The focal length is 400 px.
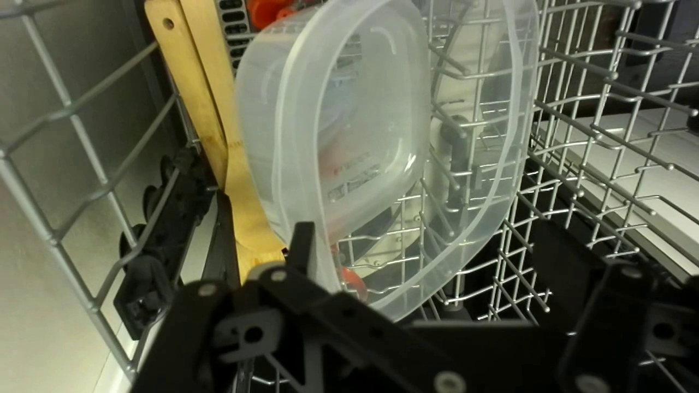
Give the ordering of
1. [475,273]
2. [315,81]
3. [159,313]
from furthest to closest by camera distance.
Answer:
[475,273] > [159,313] > [315,81]

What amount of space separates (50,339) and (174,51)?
25.9cm

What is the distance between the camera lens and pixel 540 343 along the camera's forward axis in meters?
0.091

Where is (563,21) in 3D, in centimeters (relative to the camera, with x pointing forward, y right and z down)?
(31.8, 16.7, -14.0)

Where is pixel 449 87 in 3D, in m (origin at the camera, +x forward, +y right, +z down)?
(0.361, 0.088, -0.100)

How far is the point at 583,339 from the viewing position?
83 millimetres

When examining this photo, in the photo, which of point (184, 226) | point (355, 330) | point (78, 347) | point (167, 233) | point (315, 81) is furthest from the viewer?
point (78, 347)

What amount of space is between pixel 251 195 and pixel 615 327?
0.986ft

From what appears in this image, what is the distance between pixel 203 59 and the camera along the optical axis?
0.283 m

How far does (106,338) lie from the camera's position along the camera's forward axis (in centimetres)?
19.6

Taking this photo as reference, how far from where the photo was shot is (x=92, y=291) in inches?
15.82

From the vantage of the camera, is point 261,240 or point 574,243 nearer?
point 574,243

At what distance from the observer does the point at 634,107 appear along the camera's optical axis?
372 mm

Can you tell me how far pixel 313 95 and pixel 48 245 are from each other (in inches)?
4.87

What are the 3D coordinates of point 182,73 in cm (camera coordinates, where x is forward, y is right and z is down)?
(29.1, -12.3, -9.0)

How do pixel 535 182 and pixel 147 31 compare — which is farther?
pixel 535 182

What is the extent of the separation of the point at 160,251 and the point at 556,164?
372 millimetres

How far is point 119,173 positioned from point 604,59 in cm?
39.2

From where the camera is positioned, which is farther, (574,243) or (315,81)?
(315,81)

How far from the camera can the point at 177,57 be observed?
11.17 inches

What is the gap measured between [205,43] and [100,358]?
332 millimetres

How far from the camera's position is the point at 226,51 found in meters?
0.283

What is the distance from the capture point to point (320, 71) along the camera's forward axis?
0.548ft
